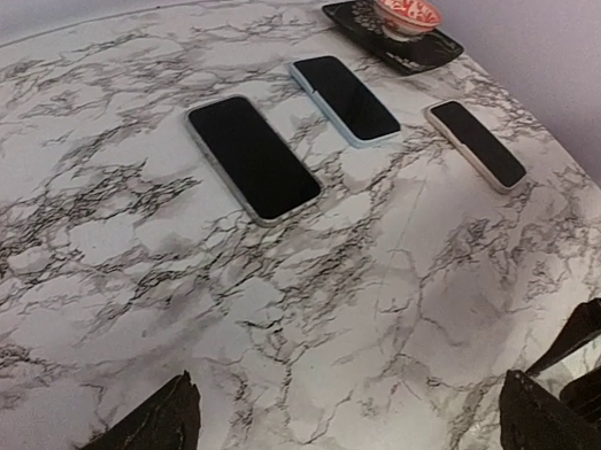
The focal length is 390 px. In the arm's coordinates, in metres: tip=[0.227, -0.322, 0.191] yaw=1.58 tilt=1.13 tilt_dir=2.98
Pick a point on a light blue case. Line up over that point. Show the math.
Light blue case: at (359, 144)
Going straight down, the gripper lands at: (257, 434)
Error right in the picture ≈ 0.074 m
Error up in the picture ≈ 0.287 m
Picture right, in the arm's axes = (cos(yaw), sin(yaw)) = (cos(1.58), sin(1.58)) = (-0.009, 1.000)
Picture up, in the arm's axes = (-sin(yaw), cos(yaw)) = (-1.000, -0.009)
Move = error right × picture right + error up × picture up = 0.074 × (-0.009, 1.000) + 0.287 × (-1.000, -0.009) = (-0.288, 0.071) m
Target = tip + move = (0.227, -0.322) + (-0.288, 0.071) = (-0.061, -0.251) m
Distance to move = √((-0.288)² + 0.071²) = 0.297 m
Lined up before moving (within 0.02 m)? 0.297 ≥ 0.02, so no
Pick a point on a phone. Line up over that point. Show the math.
Phone: at (262, 172)
Going straight down, the gripper lands at: (257, 434)
Error right in the picture ≈ -0.021 m
Error up in the picture ≈ 0.217 m
Picture right, in the arm's axes = (cos(yaw), sin(yaw)) = (cos(1.58), sin(1.58)) = (-0.009, 1.000)
Picture up, in the arm's axes = (-sin(yaw), cos(yaw)) = (-1.000, -0.009)
Move = error right × picture right + error up × picture up = -0.021 × (-0.009, 1.000) + 0.217 × (-1.000, -0.009) = (-0.217, -0.023) m
Target = tip + move = (0.227, -0.322) + (-0.217, -0.023) = (0.010, -0.345) m
Distance to move = √((-0.217)² + (-0.023)²) = 0.218 m
Lined up before moving (within 0.02 m)? 0.218 ≥ 0.02, so no
